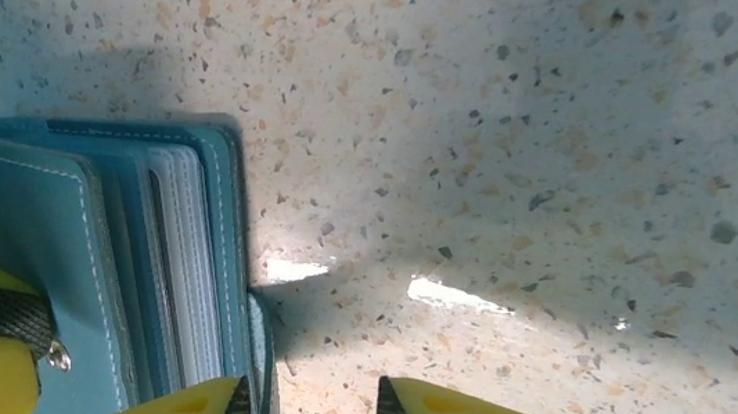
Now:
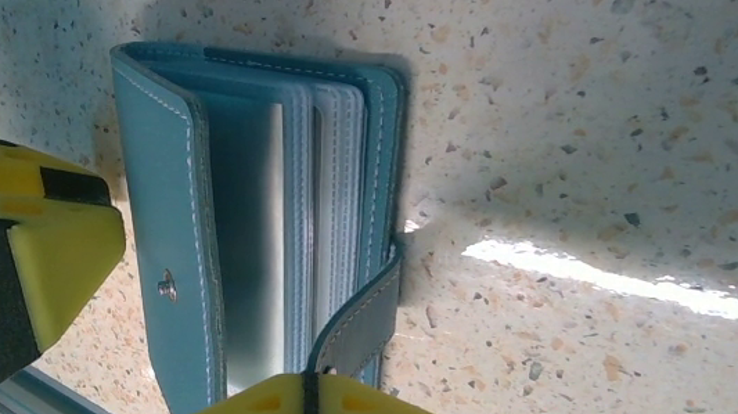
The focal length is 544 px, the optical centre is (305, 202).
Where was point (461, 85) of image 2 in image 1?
[281, 138]
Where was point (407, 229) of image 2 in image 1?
[256, 281]
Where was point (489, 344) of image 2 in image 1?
[346, 385]
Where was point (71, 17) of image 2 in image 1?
out of view
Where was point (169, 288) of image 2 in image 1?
moved
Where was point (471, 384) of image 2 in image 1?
out of view
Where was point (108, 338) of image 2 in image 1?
out of view
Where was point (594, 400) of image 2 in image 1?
out of view
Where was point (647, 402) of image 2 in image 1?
out of view
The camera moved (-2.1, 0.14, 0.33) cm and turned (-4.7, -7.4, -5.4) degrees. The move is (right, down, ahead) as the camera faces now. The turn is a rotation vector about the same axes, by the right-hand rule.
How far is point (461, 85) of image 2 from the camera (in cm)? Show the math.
In image 1: (281, 138)
Lens distortion: small
With the camera's turn undone = (281, 138) rotated by (4.7, 7.4, 5.4) degrees = (360, 93)
Disparity in x = 360 - 461 = -101 px
Pixels from centre = 360 - 305 = 55 px
Depth = (focal length × move right - pixels from centre × move ahead) / disparity = (544 × (-2.1) - 55 × 0.33) / (-101) = (-1142.4 - 18.15) / (-101) = -1160.55 / (-101) = 11.5 cm
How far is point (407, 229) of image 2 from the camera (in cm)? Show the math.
In image 1: (256, 281)
Lens distortion: small
With the camera's turn undone = (256, 281) rotated by (4.7, 7.4, 5.4) degrees = (321, 234)
Disparity in x = 321 - 407 = -86 px
Pixels from centre = 321 - 305 = 16 px
Depth = (focal length × move right - pixels from centre × move ahead) / disparity = (544 × (-2.1) - 16 × 0.33) / (-86) = (-1142.4 - 5.28) / (-86) = -1147.68 / (-86) = 13.3 cm
